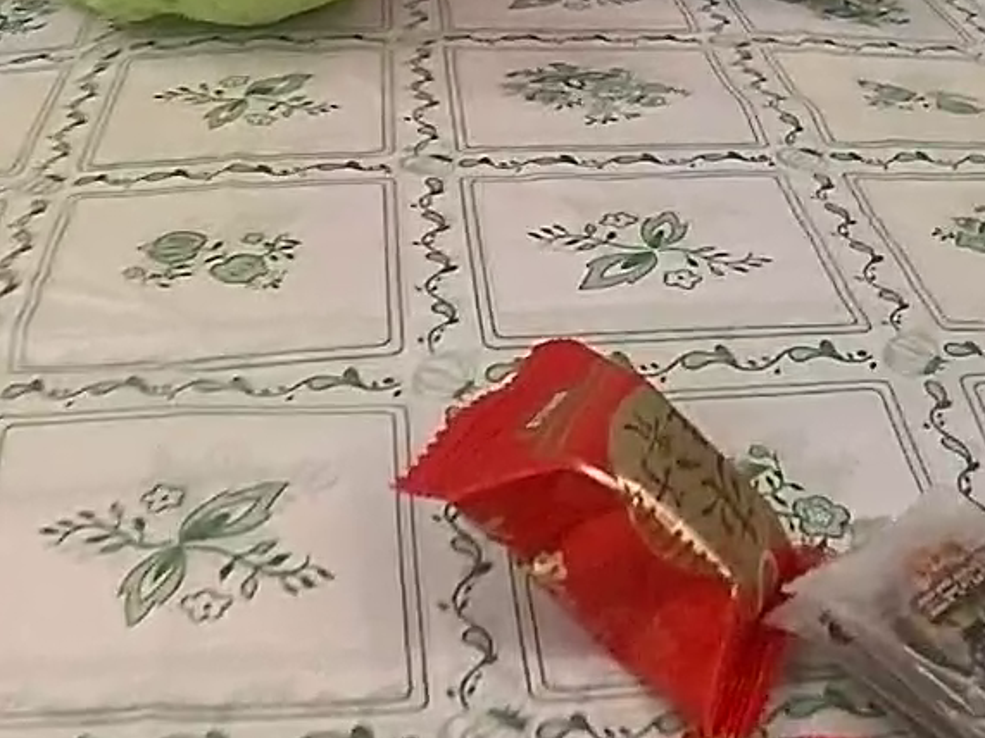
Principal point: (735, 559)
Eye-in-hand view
quick one: x, y, z of the large red packet from the camera in mm? axes x right, y down, z forward.
Answer: (-9, 3, 189)
